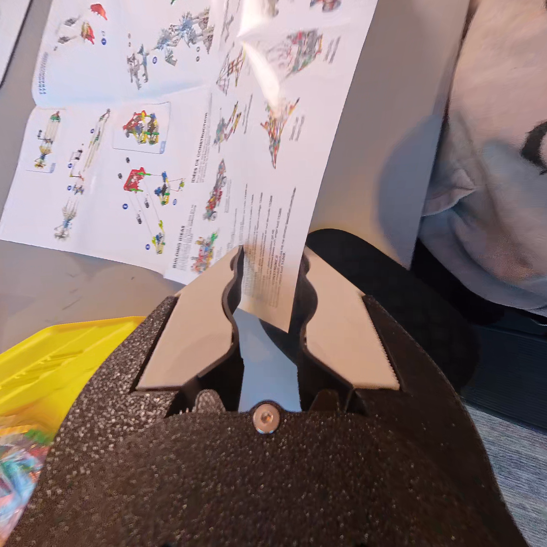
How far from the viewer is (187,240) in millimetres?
251

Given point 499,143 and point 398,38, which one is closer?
point 499,143

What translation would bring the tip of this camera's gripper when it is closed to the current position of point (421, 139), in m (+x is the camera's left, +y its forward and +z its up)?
(-0.145, 0.073, 0.118)

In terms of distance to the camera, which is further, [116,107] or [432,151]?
[116,107]

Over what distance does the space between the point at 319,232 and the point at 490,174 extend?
0.468 feet

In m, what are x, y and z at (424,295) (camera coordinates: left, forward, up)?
(-0.128, 0.195, -0.018)

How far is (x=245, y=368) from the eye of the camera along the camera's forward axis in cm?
22.6

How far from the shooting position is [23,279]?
0.278 metres

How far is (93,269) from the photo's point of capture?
26.5 centimetres

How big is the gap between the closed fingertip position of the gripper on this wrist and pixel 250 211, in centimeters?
4.7

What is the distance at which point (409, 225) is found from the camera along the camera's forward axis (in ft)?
0.718

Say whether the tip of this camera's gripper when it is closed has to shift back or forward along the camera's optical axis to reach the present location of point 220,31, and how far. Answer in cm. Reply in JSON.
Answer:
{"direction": "forward", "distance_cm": 12.0}

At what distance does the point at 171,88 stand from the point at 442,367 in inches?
16.09

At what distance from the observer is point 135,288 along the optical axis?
25.5 centimetres

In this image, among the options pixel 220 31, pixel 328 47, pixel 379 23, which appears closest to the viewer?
pixel 328 47

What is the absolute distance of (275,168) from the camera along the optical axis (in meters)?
0.141

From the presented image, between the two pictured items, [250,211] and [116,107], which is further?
[116,107]

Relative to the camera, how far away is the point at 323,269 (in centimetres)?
11.2

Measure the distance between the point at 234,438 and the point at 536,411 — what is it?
0.348 meters

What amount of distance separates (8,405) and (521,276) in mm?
487

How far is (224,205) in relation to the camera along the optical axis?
0.752ft

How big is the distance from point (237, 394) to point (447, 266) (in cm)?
26.5

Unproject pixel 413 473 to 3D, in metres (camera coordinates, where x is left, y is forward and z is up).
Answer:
(-0.027, 0.044, -0.039)

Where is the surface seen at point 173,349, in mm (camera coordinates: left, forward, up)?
(31, 72, -24)

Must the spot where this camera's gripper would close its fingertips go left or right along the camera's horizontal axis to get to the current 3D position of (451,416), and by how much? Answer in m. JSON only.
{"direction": "right", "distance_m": 0.044}

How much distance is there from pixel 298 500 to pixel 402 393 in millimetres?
37

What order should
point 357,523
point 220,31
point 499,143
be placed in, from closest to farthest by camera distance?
point 357,523 < point 499,143 < point 220,31
